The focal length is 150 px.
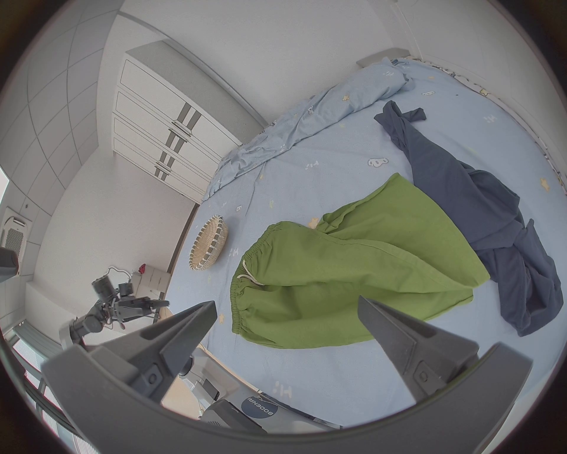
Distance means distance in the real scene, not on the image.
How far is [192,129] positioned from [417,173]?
170.3 cm

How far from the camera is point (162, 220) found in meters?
2.76

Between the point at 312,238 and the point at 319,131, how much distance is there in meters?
0.52

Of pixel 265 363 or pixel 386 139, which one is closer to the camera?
pixel 265 363

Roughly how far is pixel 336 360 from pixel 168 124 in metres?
1.98

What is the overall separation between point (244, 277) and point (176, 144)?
1754 mm

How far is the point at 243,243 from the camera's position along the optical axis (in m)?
0.56

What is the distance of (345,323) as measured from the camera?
8.80 inches

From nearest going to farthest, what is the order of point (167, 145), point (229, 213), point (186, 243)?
1. point (229, 213)
2. point (186, 243)
3. point (167, 145)

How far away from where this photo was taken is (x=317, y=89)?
113.5 cm

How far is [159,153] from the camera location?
4.767 feet

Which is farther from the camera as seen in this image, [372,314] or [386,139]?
[386,139]

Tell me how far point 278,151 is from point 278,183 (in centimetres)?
24.5

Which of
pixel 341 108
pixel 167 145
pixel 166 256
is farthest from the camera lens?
pixel 166 256

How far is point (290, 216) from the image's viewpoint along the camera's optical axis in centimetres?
45.8

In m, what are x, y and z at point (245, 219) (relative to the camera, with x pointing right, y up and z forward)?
(-0.155, 0.034, 0.627)

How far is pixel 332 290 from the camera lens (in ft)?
0.91

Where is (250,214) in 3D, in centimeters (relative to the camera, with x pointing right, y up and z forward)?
(-13.4, 5.4, 62.1)

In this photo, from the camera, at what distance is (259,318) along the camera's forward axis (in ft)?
1.03

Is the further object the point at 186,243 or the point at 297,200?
the point at 186,243

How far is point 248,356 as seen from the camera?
1.036 ft

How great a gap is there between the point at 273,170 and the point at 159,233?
3255mm

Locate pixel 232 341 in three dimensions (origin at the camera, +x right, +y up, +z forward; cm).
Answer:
(-14.6, -32.8, 37.1)
